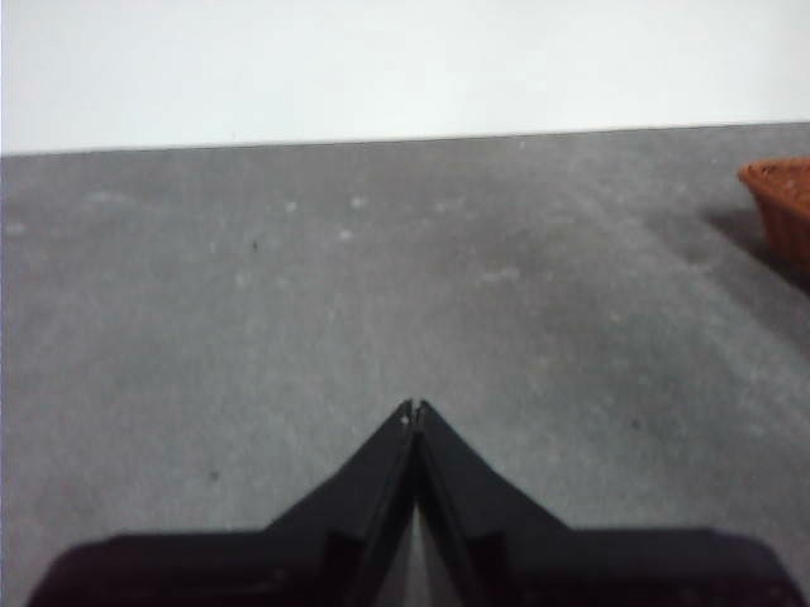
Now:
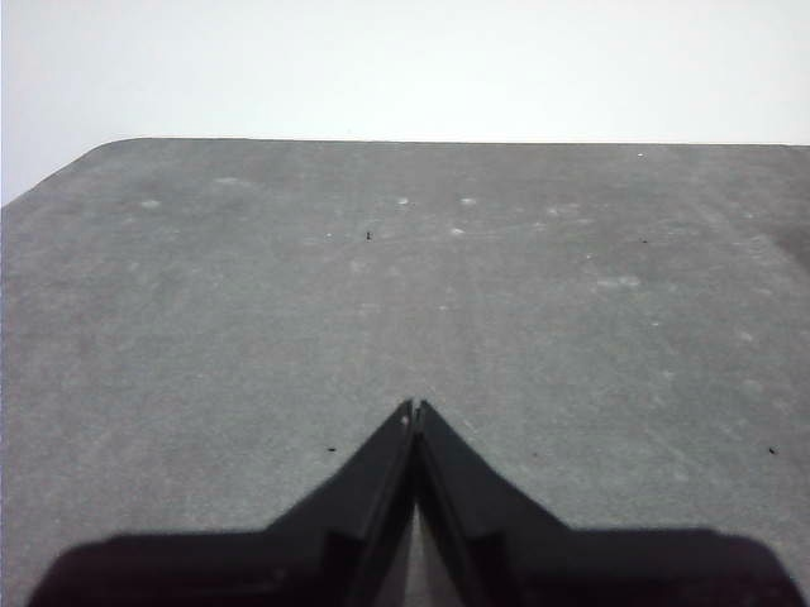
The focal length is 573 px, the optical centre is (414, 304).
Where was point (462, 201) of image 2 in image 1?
[351, 203]
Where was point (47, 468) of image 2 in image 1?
out of view
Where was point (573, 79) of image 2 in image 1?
[454, 74]
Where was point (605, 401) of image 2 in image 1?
[487, 394]
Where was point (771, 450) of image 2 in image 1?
[634, 424]
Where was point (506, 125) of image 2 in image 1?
[394, 123]
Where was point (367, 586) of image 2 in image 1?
on the gripper
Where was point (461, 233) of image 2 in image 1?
[350, 236]
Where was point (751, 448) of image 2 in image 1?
[617, 424]
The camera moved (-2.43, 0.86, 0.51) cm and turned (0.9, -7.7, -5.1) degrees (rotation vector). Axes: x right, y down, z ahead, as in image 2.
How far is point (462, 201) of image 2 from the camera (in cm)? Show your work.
Same point in image 1: (351, 203)
Lens distortion: small
Corrected for the turn = (351, 203) rotated by (-0.9, 7.7, 5.1) degrees = (437, 211)
Shift in x = 437 - 462 = -25 px
Pixels from centre = 437 - 414 = 23 px
Depth = (focal length * move right - pixels from centre * move ahead) / shift = (573 * (-2.43) - 23 * 0.51) / (-25) = (-1392.39 - 11.73) / (-25) = -1404.12 / (-25) = 56.2 cm
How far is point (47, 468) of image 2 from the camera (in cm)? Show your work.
Same point in image 1: out of view, so can't triangulate
Depth by eye: about 26.8 cm
